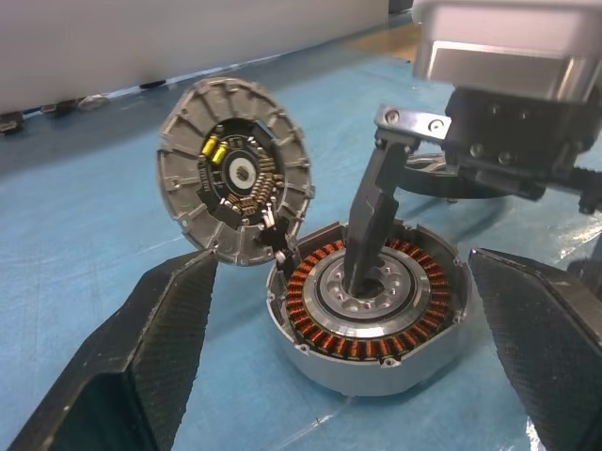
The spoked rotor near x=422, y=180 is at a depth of 23.2 cm.
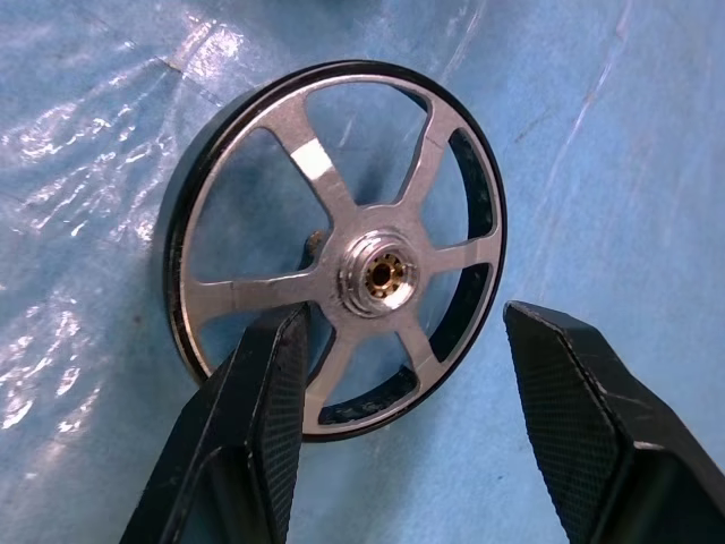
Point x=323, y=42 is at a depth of 12.1 cm.
